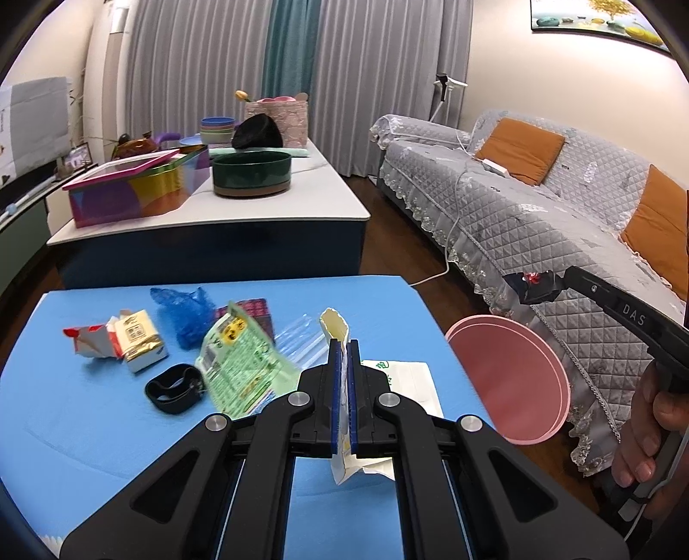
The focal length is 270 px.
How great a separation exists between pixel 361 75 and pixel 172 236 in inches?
81.48

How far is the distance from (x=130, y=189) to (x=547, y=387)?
2.455 ft

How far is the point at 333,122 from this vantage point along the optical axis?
1.85 m

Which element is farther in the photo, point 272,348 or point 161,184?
point 161,184

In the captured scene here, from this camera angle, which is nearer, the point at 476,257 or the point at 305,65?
the point at 476,257

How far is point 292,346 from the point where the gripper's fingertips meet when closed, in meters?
0.18

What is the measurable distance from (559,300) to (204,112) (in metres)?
2.35

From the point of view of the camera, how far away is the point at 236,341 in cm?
23.2

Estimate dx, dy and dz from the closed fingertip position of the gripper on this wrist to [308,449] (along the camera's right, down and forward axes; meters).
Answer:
(-0.010, 0.013, -0.067)

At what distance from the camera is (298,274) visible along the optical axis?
1.295 feet

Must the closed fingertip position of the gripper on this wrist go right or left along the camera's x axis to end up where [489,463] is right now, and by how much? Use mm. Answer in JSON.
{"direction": "right", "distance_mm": 37}

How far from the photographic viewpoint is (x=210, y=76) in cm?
136.9

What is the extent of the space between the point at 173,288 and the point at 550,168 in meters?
1.62

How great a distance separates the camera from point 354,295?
37.9 centimetres

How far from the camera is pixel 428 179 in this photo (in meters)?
1.11

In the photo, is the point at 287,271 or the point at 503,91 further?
the point at 503,91

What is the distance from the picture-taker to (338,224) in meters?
0.36

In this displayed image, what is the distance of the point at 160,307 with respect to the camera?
30.7cm

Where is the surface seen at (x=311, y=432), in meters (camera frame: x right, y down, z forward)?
(-0.010, 0.044, 0.067)

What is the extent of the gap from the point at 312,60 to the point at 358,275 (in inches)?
78.51

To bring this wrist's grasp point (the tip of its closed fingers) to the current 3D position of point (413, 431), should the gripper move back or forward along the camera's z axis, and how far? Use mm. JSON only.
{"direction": "back", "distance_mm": 68}

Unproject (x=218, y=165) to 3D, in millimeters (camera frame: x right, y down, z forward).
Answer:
(-199, -182, 358)

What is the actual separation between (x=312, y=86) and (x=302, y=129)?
4.322 ft

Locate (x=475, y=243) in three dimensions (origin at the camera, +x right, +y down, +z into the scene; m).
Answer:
(0.451, -0.129, 0.833)

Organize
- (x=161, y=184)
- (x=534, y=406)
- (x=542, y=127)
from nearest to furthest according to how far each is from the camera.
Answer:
1. (x=161, y=184)
2. (x=534, y=406)
3. (x=542, y=127)

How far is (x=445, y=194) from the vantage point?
981mm

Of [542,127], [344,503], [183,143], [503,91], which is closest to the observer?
[344,503]
